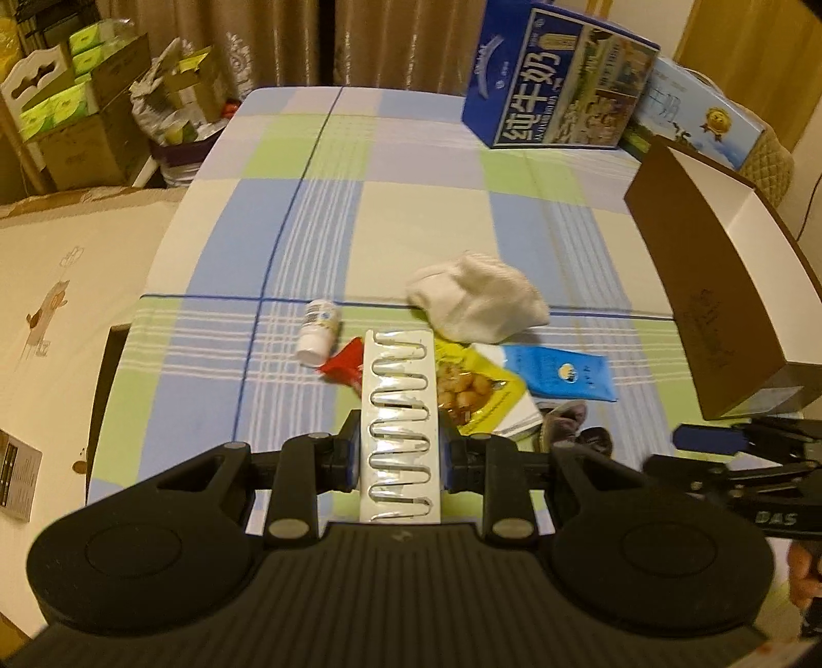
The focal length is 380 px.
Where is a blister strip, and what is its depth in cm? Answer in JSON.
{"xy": [399, 412], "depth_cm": 13.3}
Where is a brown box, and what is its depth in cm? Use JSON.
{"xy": [714, 288], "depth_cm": 29.0}
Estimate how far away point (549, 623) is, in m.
0.038
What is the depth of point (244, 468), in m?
0.086
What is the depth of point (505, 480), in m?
0.078
